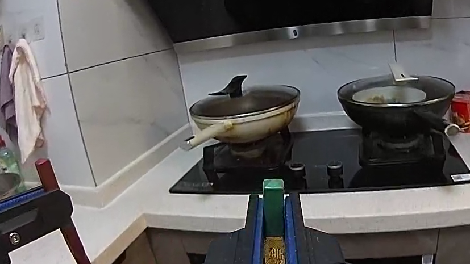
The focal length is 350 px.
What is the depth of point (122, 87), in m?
0.962
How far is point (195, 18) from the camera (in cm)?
112.4
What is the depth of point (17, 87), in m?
0.732
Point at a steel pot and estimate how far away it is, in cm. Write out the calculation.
Location: (233, 113)
Edge pixels: (190, 114), (298, 103)
Apparent size = √((298 - 190)² + (114 - 103)²) = 109 px
Physical size ≈ 29.8 cm
Depth = focal length × physical size / apparent size = 350 × 29.8 / 109 = 95.7 cm
